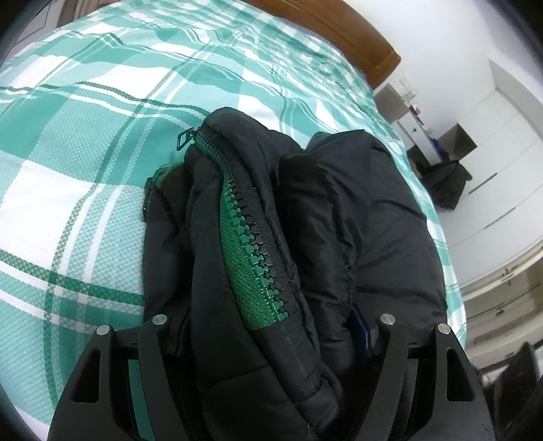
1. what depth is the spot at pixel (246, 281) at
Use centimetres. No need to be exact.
7 centimetres
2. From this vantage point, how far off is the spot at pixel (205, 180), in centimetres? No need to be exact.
9 centimetres
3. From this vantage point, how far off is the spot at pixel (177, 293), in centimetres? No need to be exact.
9 centimetres
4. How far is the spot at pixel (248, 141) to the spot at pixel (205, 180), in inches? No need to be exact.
1 inch
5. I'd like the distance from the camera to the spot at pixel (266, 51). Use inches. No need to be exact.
21 inches
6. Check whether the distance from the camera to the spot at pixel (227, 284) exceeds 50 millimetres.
yes
